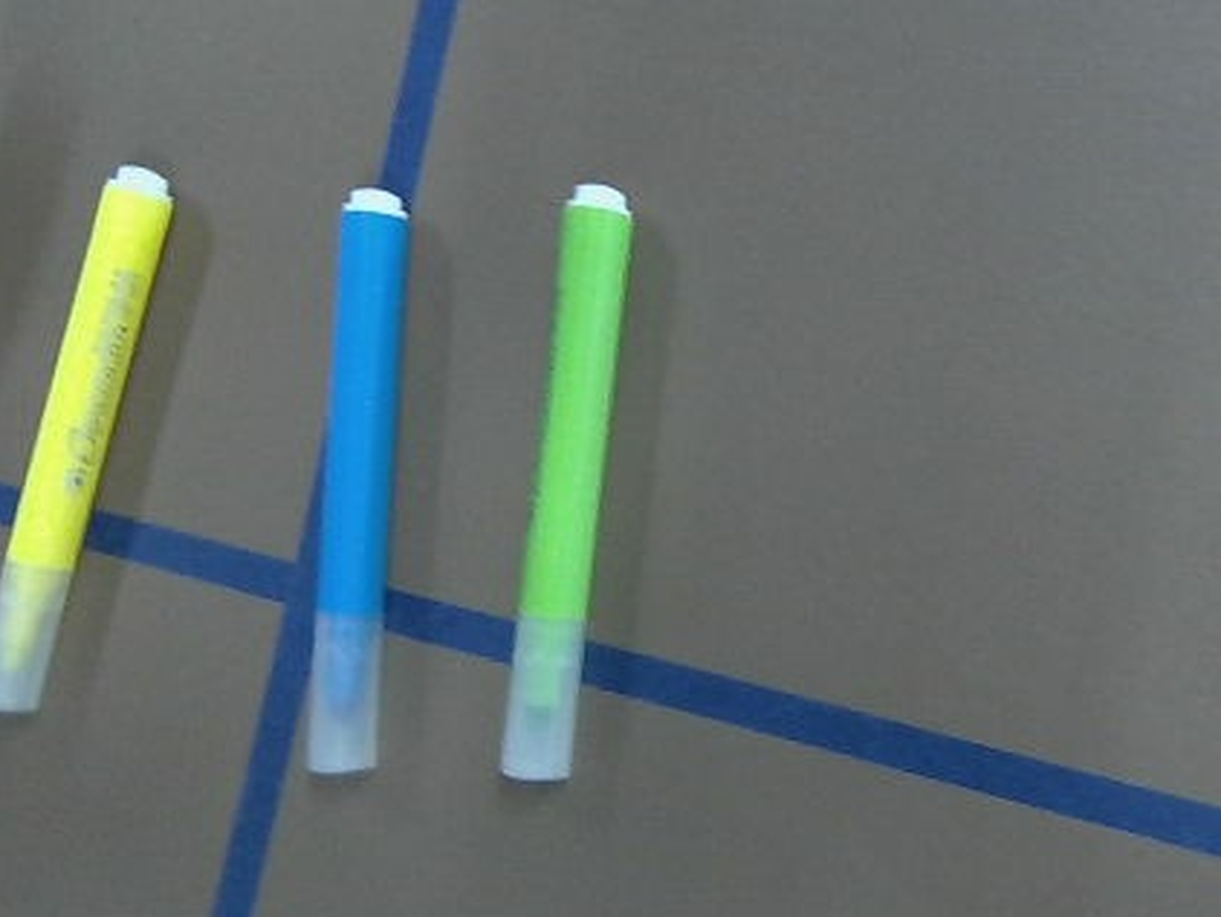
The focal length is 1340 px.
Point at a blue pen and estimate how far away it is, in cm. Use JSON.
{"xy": [371, 276], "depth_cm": 30.4}
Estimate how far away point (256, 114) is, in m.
0.33
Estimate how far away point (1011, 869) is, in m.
0.29
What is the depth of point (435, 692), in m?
0.30
